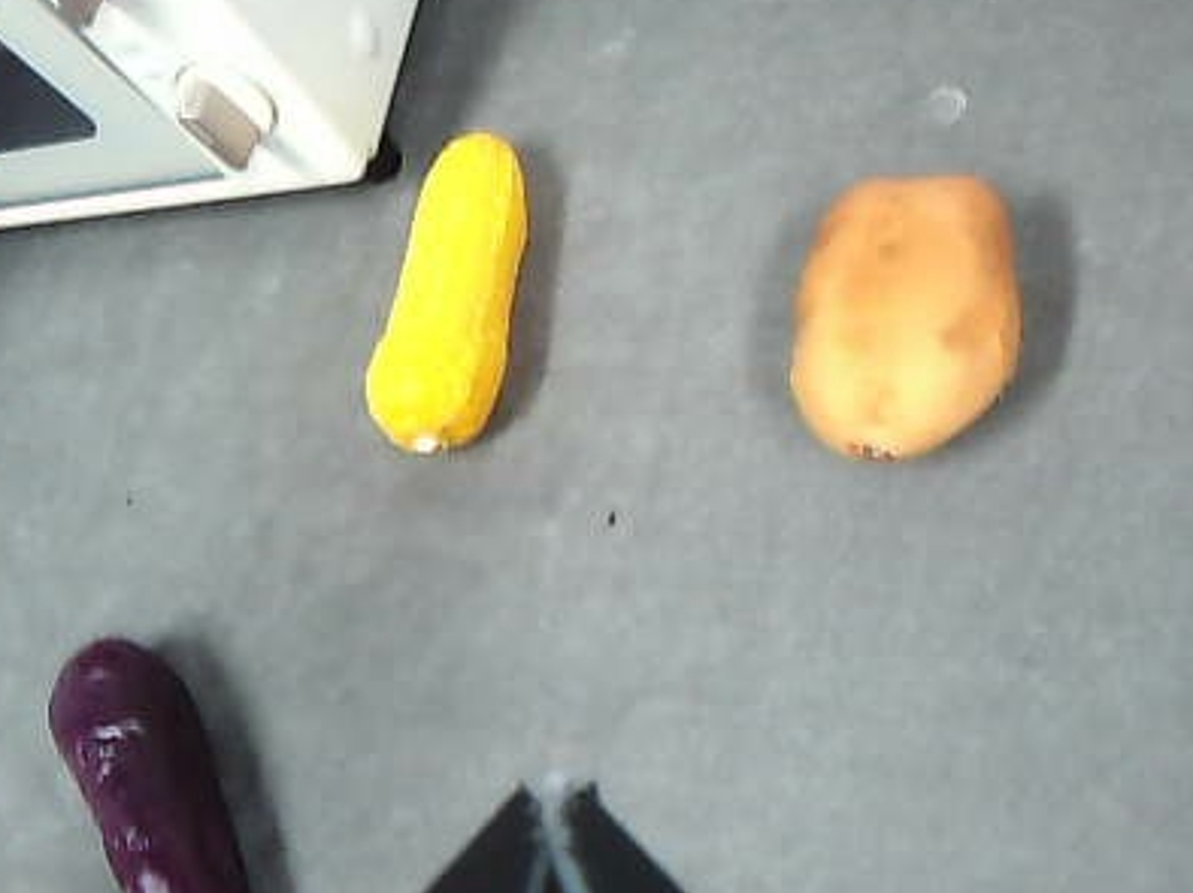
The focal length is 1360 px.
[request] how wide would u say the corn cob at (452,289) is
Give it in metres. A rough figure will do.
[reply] 0.04 m
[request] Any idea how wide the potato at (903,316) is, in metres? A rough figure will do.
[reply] 0.06 m
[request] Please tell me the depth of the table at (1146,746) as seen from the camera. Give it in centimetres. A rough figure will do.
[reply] 36 cm
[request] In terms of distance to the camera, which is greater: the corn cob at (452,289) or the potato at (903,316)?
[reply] The corn cob
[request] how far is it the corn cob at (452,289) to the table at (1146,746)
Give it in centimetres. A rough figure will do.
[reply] 27 cm
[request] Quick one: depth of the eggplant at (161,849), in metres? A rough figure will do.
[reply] 0.44 m
